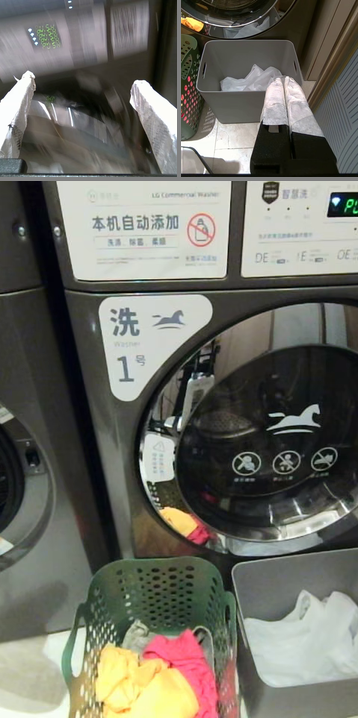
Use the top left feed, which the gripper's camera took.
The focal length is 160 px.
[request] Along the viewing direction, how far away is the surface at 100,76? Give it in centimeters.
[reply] about 46.6 centimeters
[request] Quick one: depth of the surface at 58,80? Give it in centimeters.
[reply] about 42.7 centimeters
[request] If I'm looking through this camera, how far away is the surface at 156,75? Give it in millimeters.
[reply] about 541 millimeters
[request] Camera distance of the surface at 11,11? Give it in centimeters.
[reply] about 30.3 centimeters
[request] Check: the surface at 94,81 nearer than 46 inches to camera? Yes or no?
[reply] yes
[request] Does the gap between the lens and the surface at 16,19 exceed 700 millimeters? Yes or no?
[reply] no
